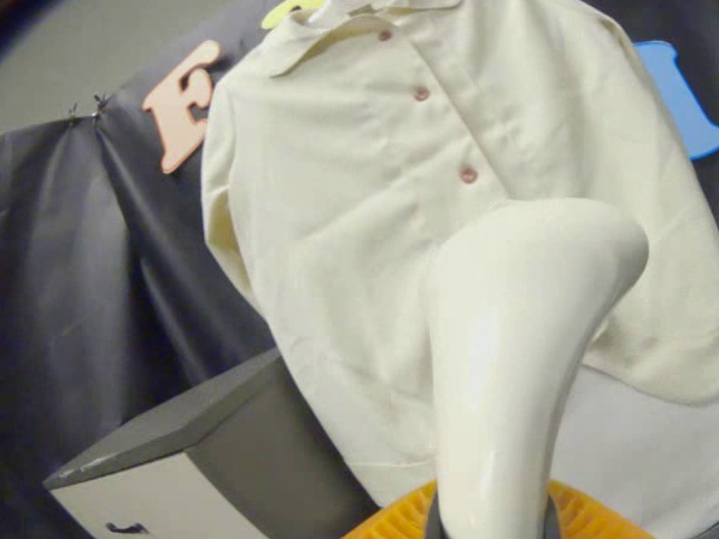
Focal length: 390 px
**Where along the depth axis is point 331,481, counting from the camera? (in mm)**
316 mm

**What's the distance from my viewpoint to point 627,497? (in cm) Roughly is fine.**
23 cm

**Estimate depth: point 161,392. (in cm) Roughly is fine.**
71 cm

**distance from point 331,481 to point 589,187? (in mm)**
371 mm

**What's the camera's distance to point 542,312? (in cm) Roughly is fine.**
11 cm

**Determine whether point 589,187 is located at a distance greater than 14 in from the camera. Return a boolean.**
false

